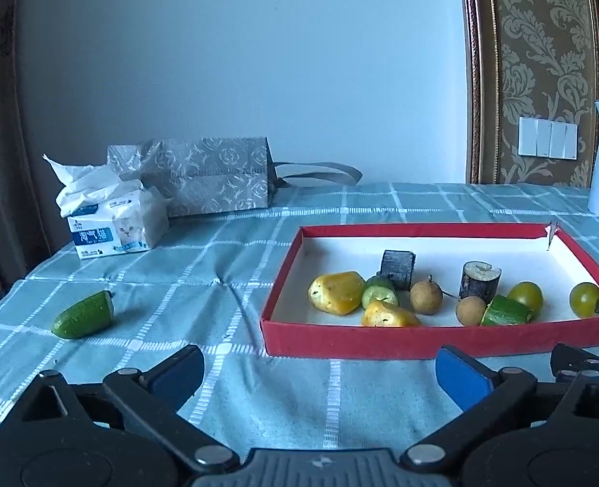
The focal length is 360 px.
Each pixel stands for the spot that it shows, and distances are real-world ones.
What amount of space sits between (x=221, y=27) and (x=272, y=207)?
495mm

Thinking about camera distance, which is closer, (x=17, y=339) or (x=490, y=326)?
(x=490, y=326)

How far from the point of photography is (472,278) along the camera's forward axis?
0.284 m

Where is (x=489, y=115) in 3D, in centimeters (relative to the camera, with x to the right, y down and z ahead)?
(41.1, -28.6, 68.1)

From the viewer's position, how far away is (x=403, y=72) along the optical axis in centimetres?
72.7

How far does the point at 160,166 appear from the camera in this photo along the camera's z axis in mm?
568

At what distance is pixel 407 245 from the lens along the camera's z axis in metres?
0.405

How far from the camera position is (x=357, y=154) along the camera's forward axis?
0.812 metres

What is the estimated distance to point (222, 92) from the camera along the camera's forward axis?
0.794 metres

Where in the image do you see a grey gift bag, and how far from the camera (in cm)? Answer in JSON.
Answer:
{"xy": [209, 176], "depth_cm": 58.0}

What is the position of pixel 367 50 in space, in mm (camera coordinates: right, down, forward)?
(145, -434, 718)

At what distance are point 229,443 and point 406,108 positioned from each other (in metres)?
0.761

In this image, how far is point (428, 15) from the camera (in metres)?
0.663

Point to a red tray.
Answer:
(441, 341)

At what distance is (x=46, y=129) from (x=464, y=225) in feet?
3.691

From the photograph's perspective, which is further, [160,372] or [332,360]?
[332,360]

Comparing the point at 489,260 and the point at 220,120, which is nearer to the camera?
the point at 489,260

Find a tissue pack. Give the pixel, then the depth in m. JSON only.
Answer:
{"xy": [112, 220], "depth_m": 0.456}

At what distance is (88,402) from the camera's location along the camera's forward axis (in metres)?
0.082

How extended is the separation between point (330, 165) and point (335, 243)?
291 mm
